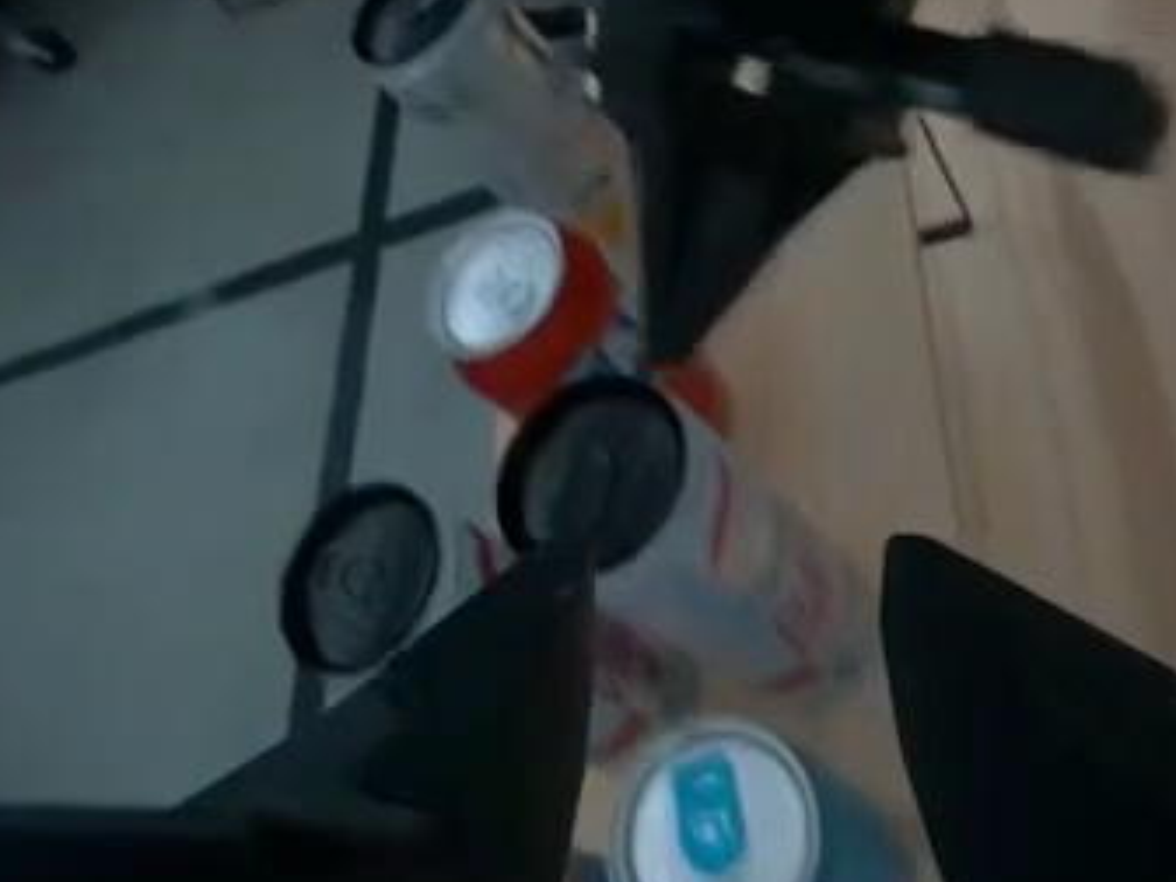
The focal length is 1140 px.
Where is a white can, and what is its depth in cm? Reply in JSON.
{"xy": [726, 579], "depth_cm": 27.5}
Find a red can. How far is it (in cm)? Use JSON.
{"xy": [533, 320], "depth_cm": 36.1}
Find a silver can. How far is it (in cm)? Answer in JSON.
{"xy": [477, 75], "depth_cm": 40.6}
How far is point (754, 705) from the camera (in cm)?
39.8
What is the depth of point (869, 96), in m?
0.248
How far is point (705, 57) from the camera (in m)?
0.263
